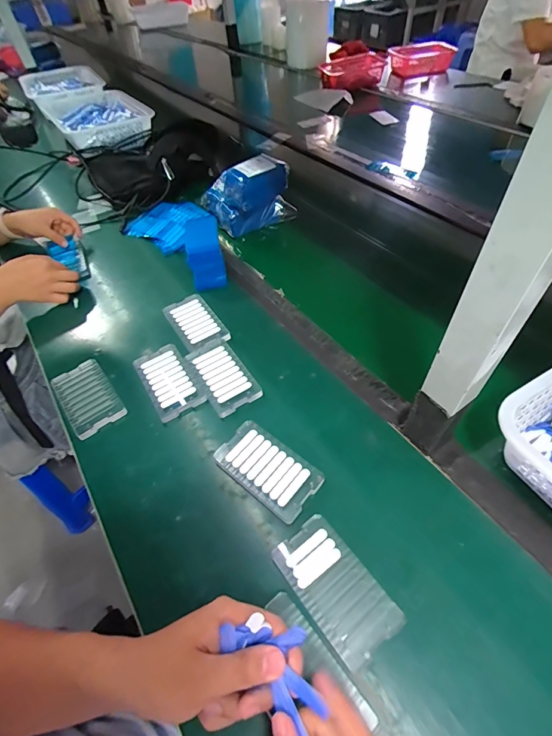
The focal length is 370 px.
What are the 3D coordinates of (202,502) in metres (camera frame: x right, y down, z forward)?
(-0.086, 0.156, 0.429)

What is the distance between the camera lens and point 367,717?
12.00 inches

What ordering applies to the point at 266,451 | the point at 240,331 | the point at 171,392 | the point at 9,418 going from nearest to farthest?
the point at 266,451
the point at 171,392
the point at 240,331
the point at 9,418

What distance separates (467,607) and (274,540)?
0.634 feet

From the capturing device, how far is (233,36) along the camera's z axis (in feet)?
6.124

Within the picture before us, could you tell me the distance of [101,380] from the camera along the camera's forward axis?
551 millimetres

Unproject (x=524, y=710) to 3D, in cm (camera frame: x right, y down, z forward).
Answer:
(20.2, 27.8, 30.0)

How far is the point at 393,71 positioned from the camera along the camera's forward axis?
4.715ft

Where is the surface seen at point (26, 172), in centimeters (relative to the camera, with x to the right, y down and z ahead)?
(-64.3, -50.3, 95.2)

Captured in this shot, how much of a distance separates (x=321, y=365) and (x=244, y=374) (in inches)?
4.46

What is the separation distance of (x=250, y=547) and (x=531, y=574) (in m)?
0.276

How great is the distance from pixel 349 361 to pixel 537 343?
27.9 centimetres

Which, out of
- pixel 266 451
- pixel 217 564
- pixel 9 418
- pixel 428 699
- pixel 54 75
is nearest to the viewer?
pixel 428 699

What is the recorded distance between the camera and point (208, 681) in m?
0.259

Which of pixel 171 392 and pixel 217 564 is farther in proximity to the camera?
pixel 171 392

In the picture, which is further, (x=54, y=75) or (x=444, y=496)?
(x=54, y=75)

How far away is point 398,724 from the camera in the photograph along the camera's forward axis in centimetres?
30.2

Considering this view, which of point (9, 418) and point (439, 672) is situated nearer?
point (439, 672)

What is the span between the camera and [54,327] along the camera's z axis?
0.651m

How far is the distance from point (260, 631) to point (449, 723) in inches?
7.15

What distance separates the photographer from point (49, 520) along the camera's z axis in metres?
1.131

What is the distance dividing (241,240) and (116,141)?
60.3 centimetres

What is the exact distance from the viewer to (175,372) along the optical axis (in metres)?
0.539
